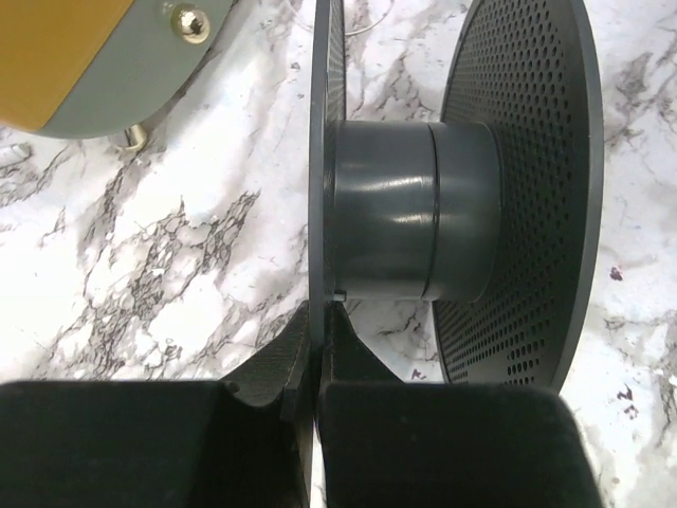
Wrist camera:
Operator: Report the depth value at point [530, 56]. (Unit: millimeters) Roughly is fine. Don't use digits.
Robot: One hundred twenty-five millimetres
Operator: Where along the depth axis is point [249, 75], counting from the camera? (Unit: millimeters) Roughly is fine. Don't use digits.
Robot: Three hundred eighteen millimetres
Operator: distance camera point [116, 169]
(Unit: millimeters) Roughly is fine. Don't use digits.
Robot: Three hundred eleven millimetres
Operator: 60 millimetres: is point [548, 279] farther than that from the camera?
Robot: Yes
Operator: how far between point [548, 279] and point [321, 262]
(Unit: millimeters) Roughly is fine. Don't use digits.
Robot: Sixty-four millimetres
